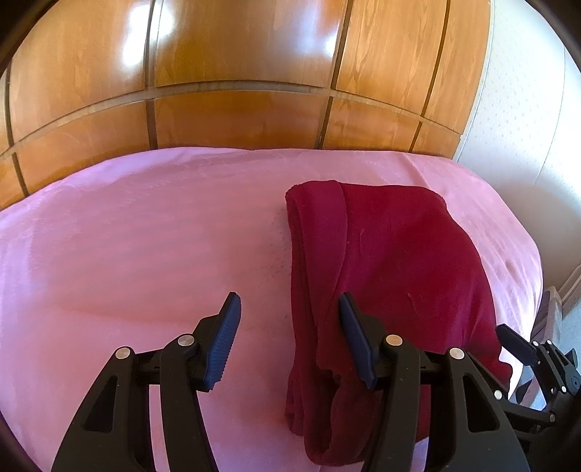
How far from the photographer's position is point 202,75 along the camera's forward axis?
306 millimetres

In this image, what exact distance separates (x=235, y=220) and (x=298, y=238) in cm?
11.0

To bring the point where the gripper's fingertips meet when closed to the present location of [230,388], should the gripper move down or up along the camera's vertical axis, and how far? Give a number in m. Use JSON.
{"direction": "down", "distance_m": 0.063}

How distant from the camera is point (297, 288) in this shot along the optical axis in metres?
0.14

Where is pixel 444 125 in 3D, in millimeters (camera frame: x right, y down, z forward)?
(585, -447, 622)

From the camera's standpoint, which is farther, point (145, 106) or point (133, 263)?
point (145, 106)

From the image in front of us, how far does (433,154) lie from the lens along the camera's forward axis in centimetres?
71.8

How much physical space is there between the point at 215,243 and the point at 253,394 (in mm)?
146

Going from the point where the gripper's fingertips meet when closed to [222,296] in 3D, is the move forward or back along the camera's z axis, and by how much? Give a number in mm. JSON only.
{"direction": "forward", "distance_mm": 45}

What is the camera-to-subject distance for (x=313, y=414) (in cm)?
9.3

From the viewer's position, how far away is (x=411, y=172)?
44.7cm

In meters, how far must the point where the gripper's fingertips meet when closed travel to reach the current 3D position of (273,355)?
0.05

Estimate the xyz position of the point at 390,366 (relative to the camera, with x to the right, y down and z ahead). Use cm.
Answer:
(3.5, 4.4, 6.5)

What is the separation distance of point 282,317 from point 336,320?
0.07 metres

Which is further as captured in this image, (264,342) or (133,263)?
(133,263)

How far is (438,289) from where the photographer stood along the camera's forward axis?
132 mm

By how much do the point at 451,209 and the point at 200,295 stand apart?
0.47m

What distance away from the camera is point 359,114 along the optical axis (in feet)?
1.62

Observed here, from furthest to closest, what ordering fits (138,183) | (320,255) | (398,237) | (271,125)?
1. (271,125)
2. (138,183)
3. (398,237)
4. (320,255)

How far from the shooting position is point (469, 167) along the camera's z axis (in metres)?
0.73

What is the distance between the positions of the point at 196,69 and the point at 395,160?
49.3cm

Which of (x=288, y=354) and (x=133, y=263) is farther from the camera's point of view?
(x=133, y=263)

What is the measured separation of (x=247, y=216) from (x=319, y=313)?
16.3cm

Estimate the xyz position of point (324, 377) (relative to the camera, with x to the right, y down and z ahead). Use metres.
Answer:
(0.018, 0.073, 0.105)

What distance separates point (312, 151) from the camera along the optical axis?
442mm

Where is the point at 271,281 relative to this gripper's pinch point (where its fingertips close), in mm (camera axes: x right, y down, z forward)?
(-17, -1, 63)

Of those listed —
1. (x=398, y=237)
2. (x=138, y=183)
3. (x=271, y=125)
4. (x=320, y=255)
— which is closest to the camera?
(x=320, y=255)
